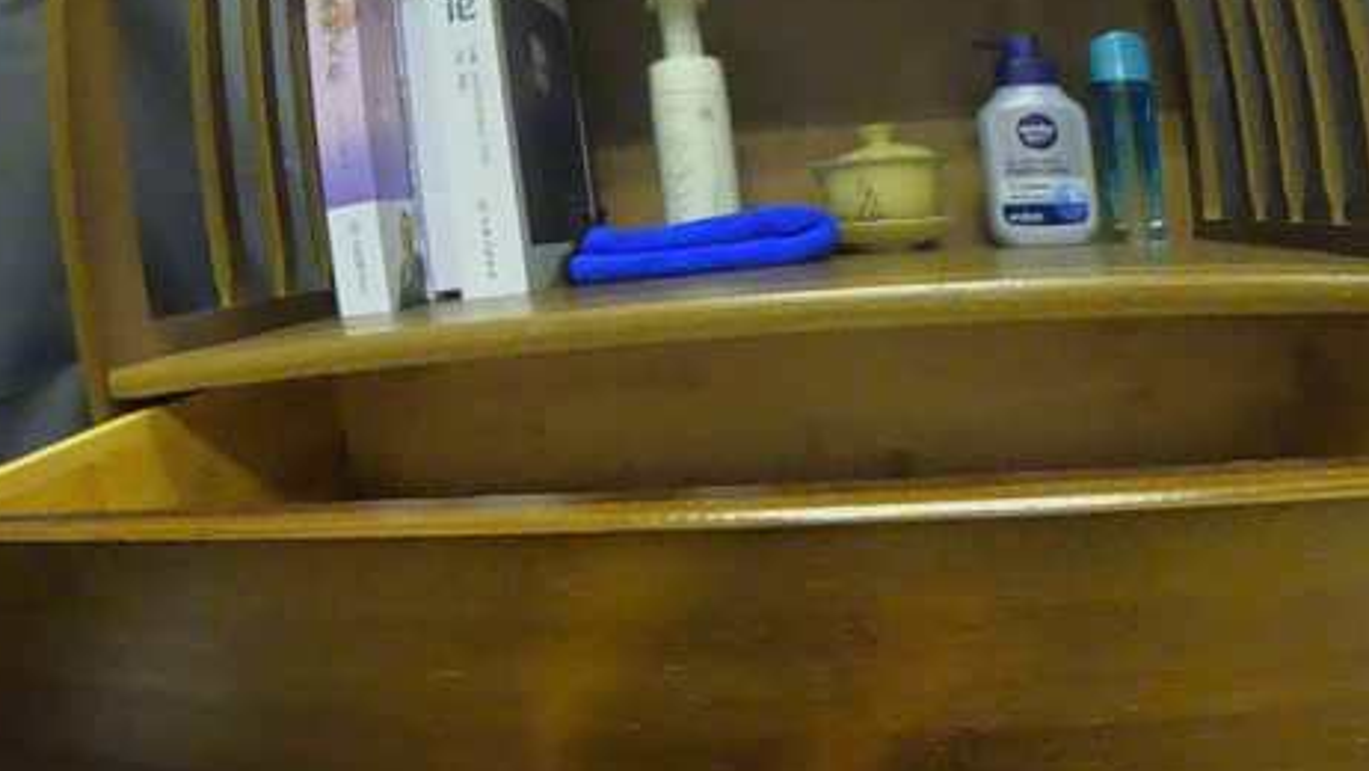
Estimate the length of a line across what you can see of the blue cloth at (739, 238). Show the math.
True size ≈ 13.5 cm
Edge pixels: (571, 257), (833, 228)
Size in the image = √((833 − 571)² + (257 − 228)²) = 264 px
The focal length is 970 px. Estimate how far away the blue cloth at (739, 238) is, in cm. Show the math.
Distance from the camera = focal length × true size ÷ size in the image = 970 × 13.5 ÷ 264 = 49.6 cm
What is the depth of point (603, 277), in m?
0.477
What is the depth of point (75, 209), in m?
0.336
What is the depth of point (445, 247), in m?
0.491
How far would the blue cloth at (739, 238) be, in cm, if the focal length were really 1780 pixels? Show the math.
Distance from the camera = focal length × true size ÷ size in the image = 1780 × 13.5 ÷ 264 = 91.0 cm
